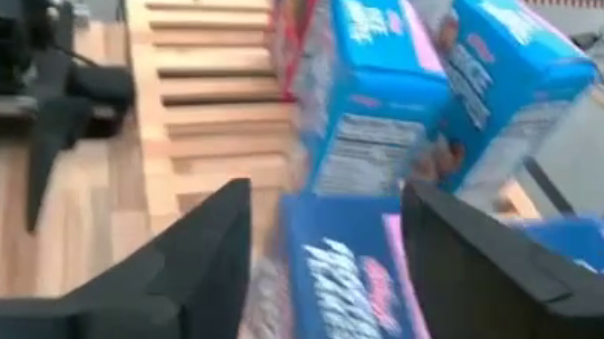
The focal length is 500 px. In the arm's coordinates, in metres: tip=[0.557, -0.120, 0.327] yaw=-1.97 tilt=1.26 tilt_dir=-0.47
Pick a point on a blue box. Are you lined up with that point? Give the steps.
Blue box: at (339, 297)
Going straight down, the gripper lands at: (294, 280)
Gap right in the picture: about 0.012 m
Gap up in the picture: about -0.005 m
Picture right, in the arm's axes = (cos(yaw), sin(yaw)) = (cos(-1.97), sin(-1.97)) = (-0.389, -0.921)
Picture up, in the arm's axes = (-sin(yaw), cos(yaw)) = (0.921, -0.389)
Move = gap right * picture right + gap up * picture up = 0.012 * (-0.389, -0.921) + (-0.005) * (0.921, -0.389) = (-0.009, -0.009) m
Target = tip + move = (0.557, -0.120) + (-0.009, -0.009) = (0.548, -0.129) m
Distance to move = sqrt((-0.009)^2 + (-0.009)^2) = 0.013 m
Lined up (within 0.02 m)? 0.013 < 0.02, so yes
